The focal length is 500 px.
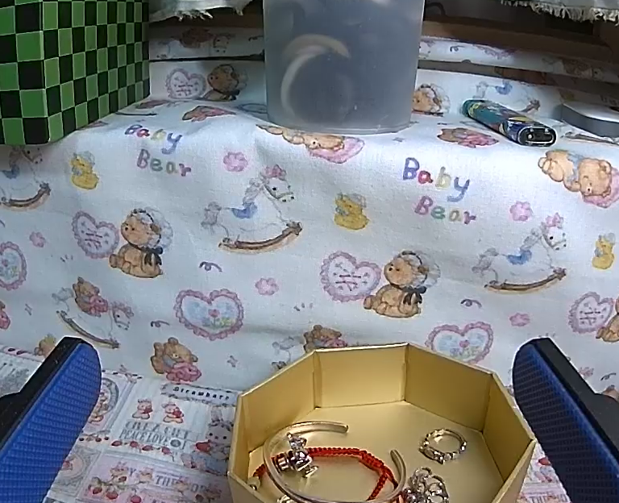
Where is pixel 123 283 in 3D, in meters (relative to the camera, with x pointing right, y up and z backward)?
(-0.097, -0.018, -0.248)

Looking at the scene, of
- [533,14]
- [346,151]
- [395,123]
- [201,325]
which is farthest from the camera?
[533,14]

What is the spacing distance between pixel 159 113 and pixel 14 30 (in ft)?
0.314

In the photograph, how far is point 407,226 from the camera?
22.2 centimetres

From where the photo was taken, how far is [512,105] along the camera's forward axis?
292 mm

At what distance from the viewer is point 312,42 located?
21.1 cm

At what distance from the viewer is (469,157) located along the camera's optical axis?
0.208 meters

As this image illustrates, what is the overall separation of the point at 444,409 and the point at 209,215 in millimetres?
153

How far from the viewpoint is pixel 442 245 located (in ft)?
0.734

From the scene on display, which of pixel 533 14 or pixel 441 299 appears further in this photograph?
pixel 533 14

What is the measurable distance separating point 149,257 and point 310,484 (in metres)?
0.135

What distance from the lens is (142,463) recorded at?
0.211 m

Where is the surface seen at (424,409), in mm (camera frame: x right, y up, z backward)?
(61, -85, -250)

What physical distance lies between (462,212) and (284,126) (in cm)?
9.3

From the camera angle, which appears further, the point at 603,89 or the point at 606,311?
the point at 603,89

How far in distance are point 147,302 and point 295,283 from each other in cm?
8.0

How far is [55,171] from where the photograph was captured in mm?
225

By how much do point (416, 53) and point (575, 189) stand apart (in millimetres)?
102

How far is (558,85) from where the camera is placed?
0.293 meters

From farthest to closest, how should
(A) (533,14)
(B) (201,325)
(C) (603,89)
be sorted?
(A) (533,14) → (C) (603,89) → (B) (201,325)

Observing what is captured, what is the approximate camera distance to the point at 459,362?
227 mm

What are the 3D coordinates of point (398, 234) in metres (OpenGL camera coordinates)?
(0.041, 0.007, -0.225)

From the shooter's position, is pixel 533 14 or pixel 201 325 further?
pixel 533 14
